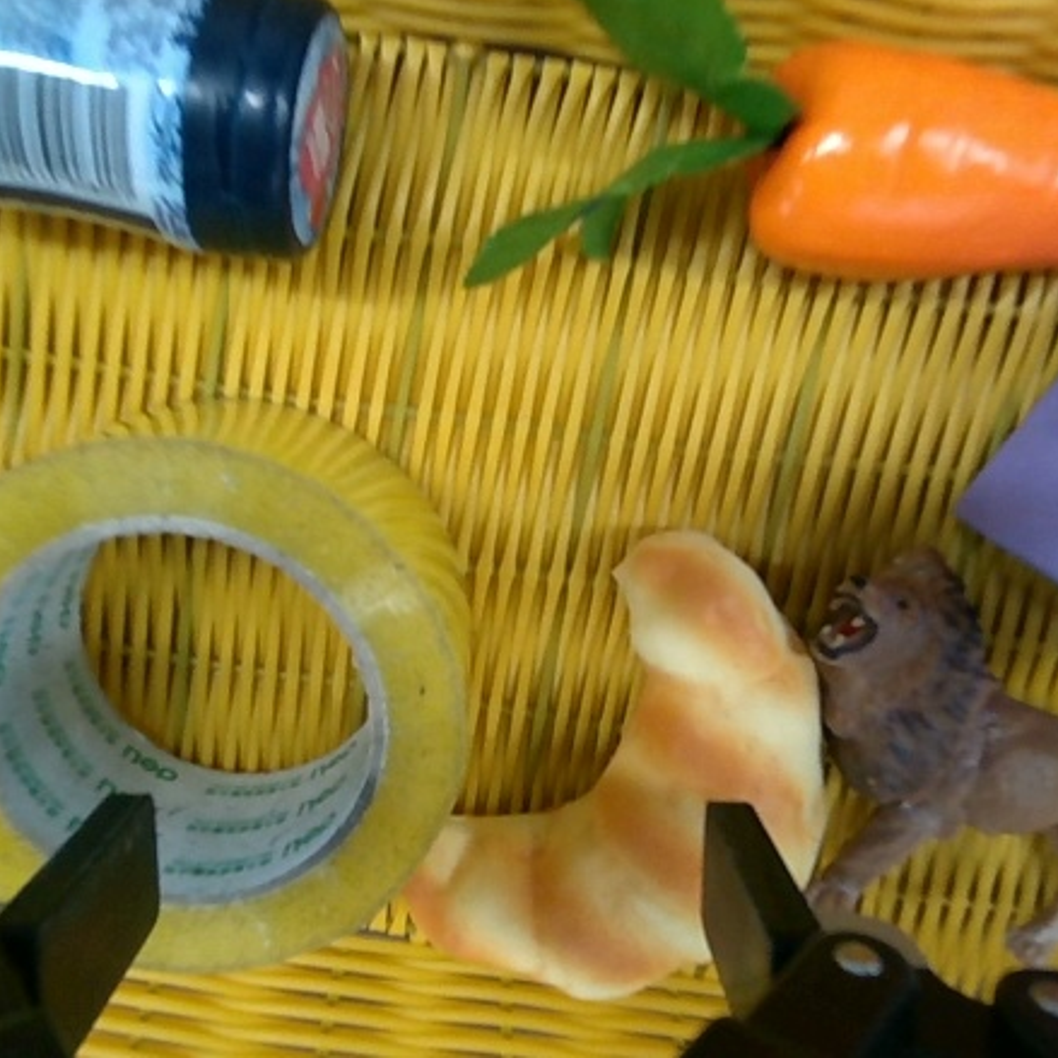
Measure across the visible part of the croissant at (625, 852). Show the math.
True size: about 9.9 cm
Edges: (540, 981), (781, 617)
Apparent size = sqrt((781 - 540)^2 + (981 - 617)^2) = 437 px
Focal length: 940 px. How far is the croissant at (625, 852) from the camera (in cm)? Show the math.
Depth = focal length * true size / apparent size = 940 * 9.9 / 437 = 21.3 cm
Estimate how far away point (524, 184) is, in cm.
20.1
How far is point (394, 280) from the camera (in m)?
0.207
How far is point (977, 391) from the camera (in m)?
0.207
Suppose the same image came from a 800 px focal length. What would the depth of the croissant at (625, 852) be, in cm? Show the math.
Depth = focal length * true size / apparent size = 800 * 9.9 / 437 = 18.1 cm
